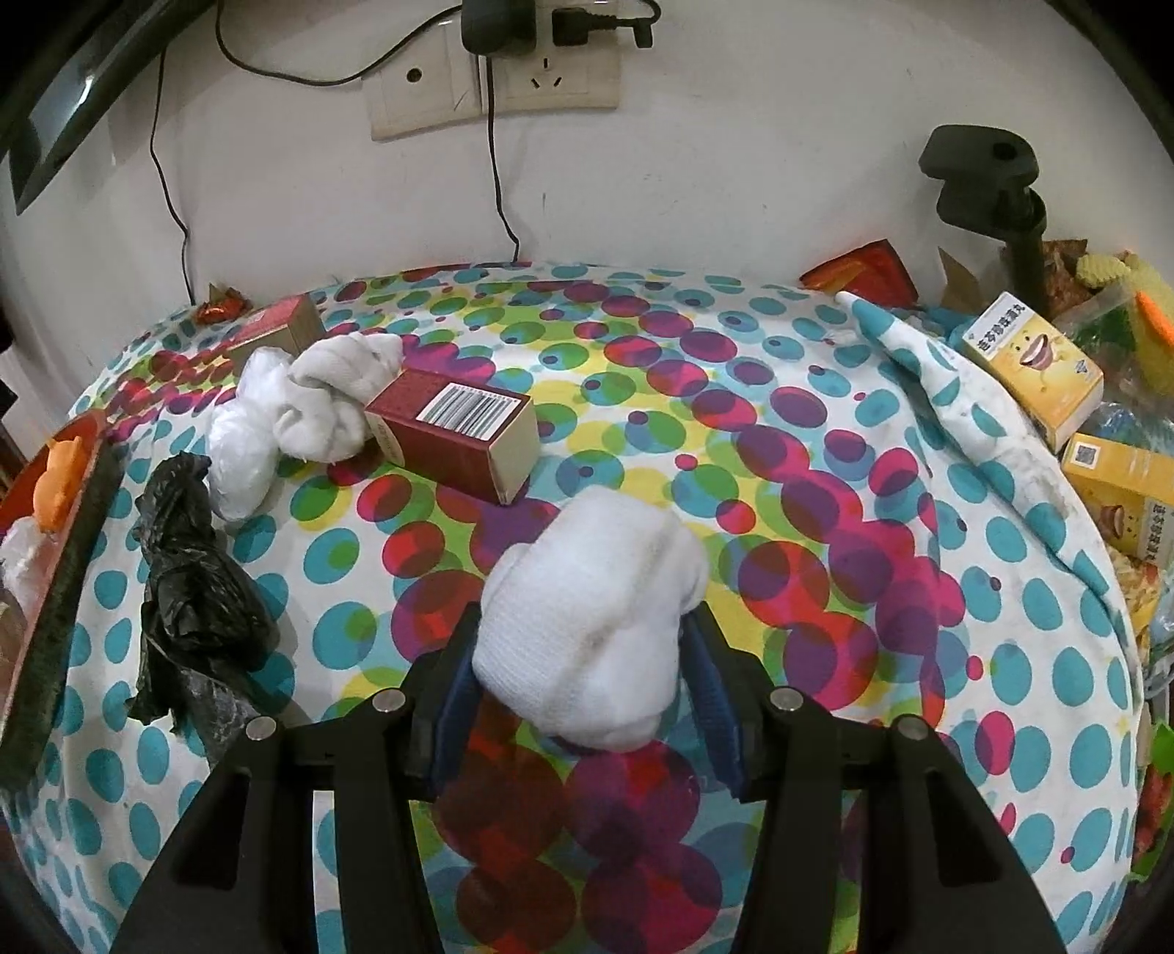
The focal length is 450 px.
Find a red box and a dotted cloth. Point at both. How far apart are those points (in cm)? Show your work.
Red box: pixel (456, 434), depth ~ 14.0 cm
Dotted cloth: pixel (808, 514), depth ~ 14.9 cm
Gap in the image plane ~ 12.5 cm
Depth gap = 14.9 - 14.0 = 0.9 cm
Total distance = sqrt(gap in the image plane**2 + depth gap**2) = sqrt(12.5**2 + 0.9**2) = 12.5 cm
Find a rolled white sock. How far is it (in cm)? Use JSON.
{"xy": [599, 617], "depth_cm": 8.4}
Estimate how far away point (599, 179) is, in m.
0.241
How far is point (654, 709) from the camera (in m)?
0.081
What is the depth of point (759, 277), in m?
0.276
